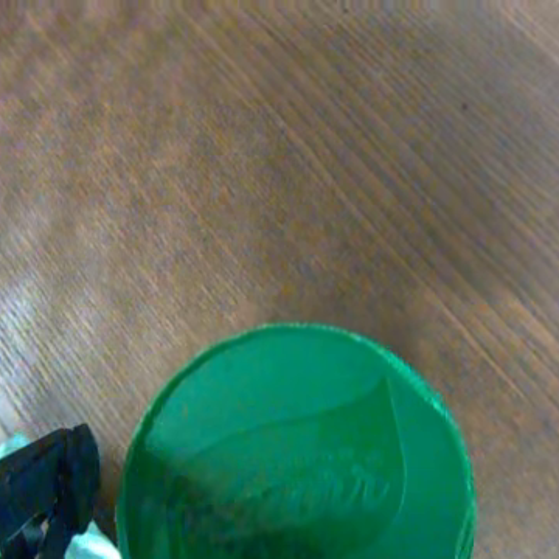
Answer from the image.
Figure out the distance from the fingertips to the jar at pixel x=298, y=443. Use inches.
It measures 0.3in.
